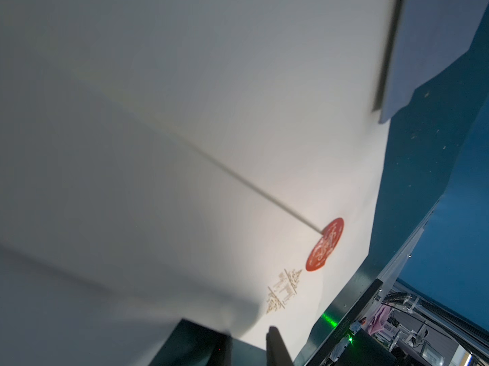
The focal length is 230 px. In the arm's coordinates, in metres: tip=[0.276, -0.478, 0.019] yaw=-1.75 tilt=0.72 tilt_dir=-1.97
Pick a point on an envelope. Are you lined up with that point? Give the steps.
Envelope: at (280, 158)
Spot straight below the gripper: (242, 323)
Gap right in the picture: about 0.013 m
Gap up in the picture: about 0.069 m
Picture right, in the arm's axes = (cos(yaw), sin(yaw)) = (cos(-1.75), sin(-1.75)) = (-0.178, -0.984)
Picture up, in the arm's axes = (-sin(yaw), cos(yaw)) = (0.984, -0.178)
Move = gap right * picture right + gap up * picture up = 0.013 * (-0.178, -0.984) + 0.069 * (0.984, -0.178) = (0.066, -0.025) m
Target = tip + move = (0.276, -0.478) + (0.066, -0.025) = (0.342, -0.503) m
Distance to move = sqrt(0.066^2 + (-0.025)^2) = 0.071 m
Lined up (within 0.02 m)? 0.071 >= 0.02, so no
